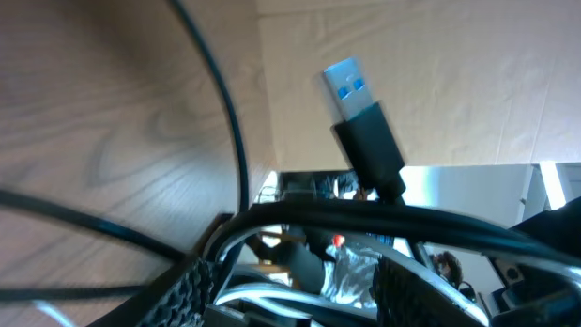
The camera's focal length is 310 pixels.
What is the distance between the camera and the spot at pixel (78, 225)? About 10.0 in from the camera.
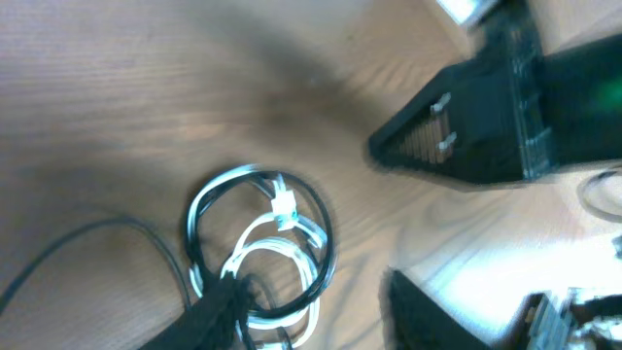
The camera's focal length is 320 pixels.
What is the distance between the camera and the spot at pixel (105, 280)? About 8.5 in from the camera.
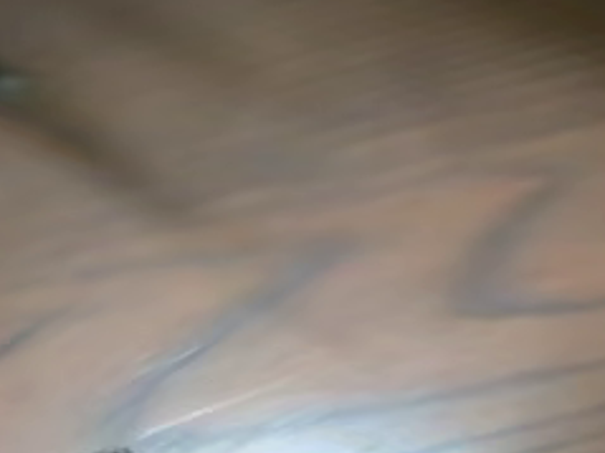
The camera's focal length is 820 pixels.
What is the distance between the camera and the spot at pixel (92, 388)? About 12.1 in from the camera.
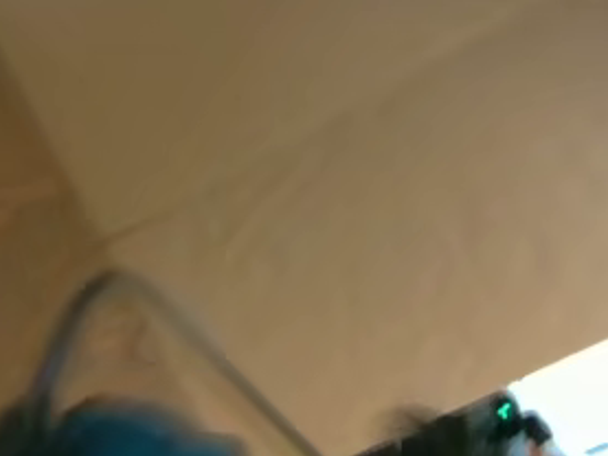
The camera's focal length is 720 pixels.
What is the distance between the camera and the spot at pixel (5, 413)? About 23.9 in from the camera.
